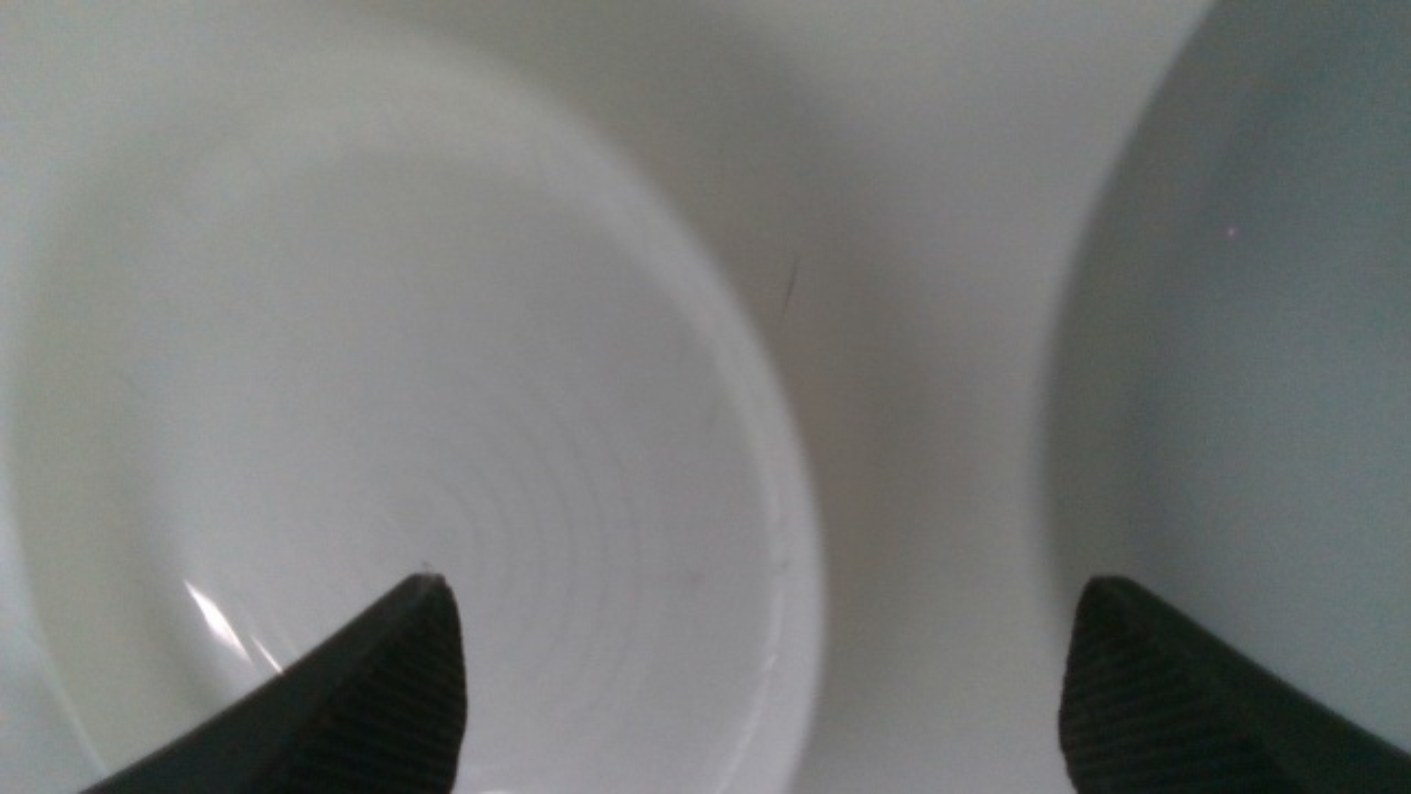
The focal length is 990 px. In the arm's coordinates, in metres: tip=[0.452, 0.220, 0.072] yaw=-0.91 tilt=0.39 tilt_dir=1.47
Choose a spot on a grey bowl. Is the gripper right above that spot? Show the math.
Grey bowl: at (1268, 331)
Spot straight below the gripper: (837, 550)
Offset right in the image ≈ 0.066 m
Offset up in the image ≈ 0.039 m
Image right, in the arm's axes = (cos(yaw), sin(yaw)) = (cos(-0.91), sin(-0.91)) = (0.614, -0.790)
Image up, in the arm's axes = (-sin(yaw), cos(yaw)) = (0.790, 0.614)
Move = offset right × image right + offset up × image up = 0.066 × (0.614, -0.790) + 0.039 × (0.790, 0.614) = (0.071, -0.028) m
Target = tip + move = (0.452, 0.220) + (0.071, -0.028) = (0.523, 0.192) m
Length of the move = √(0.071² + (-0.028)²) = 0.076 m
Lined up (within 0.02 m)? 0.076 ≥ 0.02, so no
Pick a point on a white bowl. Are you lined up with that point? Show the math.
White bowl: at (378, 420)
Spot straight below the gripper: (837, 550)
Offset right in the image ≈ -0.090 m
Offset up in the image ≈ 0.022 m
Image right, in the arm's axes = (cos(yaw), sin(yaw)) = (cos(-0.91), sin(-0.91)) = (0.614, -0.790)
Image up, in the arm's axes = (-sin(yaw), cos(yaw)) = (0.790, 0.614)
Move = offset right × image right + offset up × image up = -0.090 × (0.614, -0.790) + 0.022 × (0.790, 0.614) = (-0.038, 0.085) m
Target = tip + move = (0.452, 0.220) + (-0.038, 0.085) = (0.414, 0.305) m
Length of the move = √((-0.038)² + 0.085²) = 0.093 m
Lined up (within 0.02 m)? 0.093 ≥ 0.02, so no
